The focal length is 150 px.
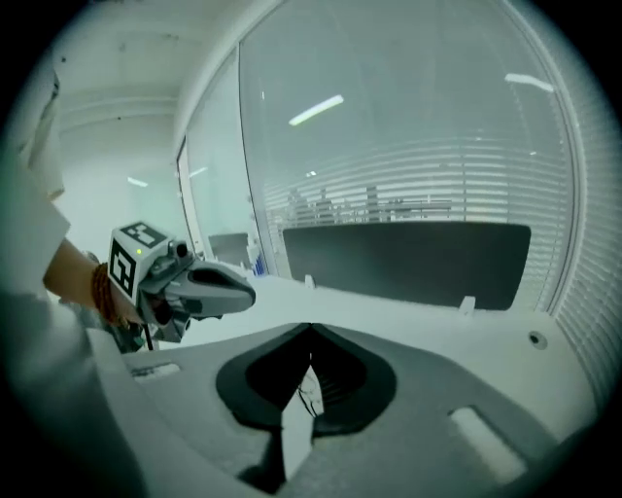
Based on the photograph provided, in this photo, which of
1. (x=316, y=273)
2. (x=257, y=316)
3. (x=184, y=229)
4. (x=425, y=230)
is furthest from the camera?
(x=184, y=229)

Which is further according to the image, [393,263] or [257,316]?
[257,316]

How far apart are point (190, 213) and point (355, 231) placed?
6.233 feet

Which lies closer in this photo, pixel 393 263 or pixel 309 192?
pixel 393 263

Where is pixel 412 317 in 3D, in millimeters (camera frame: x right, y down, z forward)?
(280, 196, 340)

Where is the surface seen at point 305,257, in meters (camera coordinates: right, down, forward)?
(-0.025, 0.039, 0.572)

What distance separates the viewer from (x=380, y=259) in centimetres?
40.5

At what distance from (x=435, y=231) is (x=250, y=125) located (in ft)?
2.814

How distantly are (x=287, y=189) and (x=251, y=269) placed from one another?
56.1cm

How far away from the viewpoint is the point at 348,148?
38.8 cm

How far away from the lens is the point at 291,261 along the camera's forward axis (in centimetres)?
62.6

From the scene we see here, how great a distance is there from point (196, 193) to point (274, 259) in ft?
3.831

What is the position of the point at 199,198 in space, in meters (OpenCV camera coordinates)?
(-1.043, -0.449, 1.135)

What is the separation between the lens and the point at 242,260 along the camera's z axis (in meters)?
0.899

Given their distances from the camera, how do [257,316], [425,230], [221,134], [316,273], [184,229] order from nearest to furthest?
[425,230] < [257,316] < [316,273] < [221,134] < [184,229]

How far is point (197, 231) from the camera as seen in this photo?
1.416 metres

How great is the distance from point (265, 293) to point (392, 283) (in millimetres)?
499

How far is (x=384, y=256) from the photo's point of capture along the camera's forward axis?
1.298 ft

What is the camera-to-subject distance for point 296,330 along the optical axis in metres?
0.097

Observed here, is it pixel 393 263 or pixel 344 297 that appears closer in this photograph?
pixel 393 263

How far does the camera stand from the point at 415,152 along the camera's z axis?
0.296 metres

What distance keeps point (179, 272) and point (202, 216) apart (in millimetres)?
1386

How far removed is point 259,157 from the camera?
1.928ft
